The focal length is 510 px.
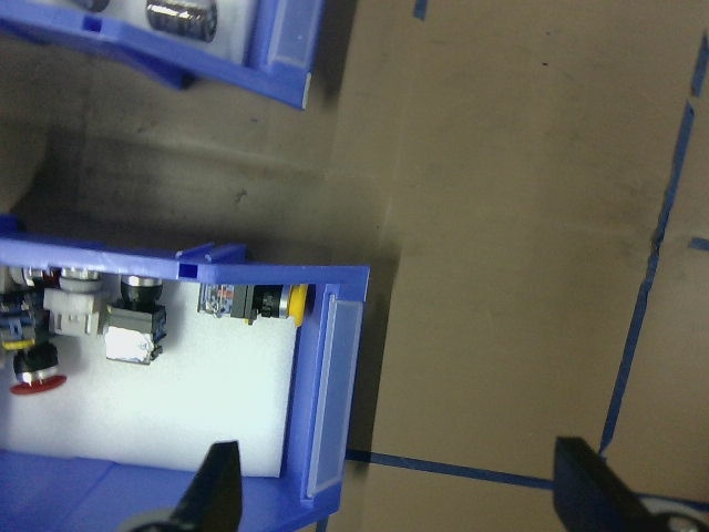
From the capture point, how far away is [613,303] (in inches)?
16.99

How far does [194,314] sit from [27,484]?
17.1cm

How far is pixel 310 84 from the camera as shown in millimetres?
403

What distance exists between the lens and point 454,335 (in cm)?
43.4

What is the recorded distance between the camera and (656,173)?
16.43 inches

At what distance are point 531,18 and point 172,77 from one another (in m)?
0.278

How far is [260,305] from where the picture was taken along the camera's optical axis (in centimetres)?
37.5

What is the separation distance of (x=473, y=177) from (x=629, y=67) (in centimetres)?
15.1

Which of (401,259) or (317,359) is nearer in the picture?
(317,359)

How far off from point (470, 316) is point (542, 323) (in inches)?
2.42

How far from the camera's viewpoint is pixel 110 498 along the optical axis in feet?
1.226

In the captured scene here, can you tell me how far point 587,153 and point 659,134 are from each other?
0.060 m

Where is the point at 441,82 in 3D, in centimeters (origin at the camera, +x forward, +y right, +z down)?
(40.5, 6.5, -14.4)

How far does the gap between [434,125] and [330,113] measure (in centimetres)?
8.3

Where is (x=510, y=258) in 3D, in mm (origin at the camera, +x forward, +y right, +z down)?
(425, 125, -5)

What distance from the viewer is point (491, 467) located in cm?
45.2

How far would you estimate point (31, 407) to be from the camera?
415mm

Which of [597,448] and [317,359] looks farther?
[597,448]

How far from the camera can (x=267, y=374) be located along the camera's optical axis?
0.419 m

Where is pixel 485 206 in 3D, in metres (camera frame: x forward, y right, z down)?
(0.418, 0.103, -0.048)

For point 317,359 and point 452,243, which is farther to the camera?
point 452,243
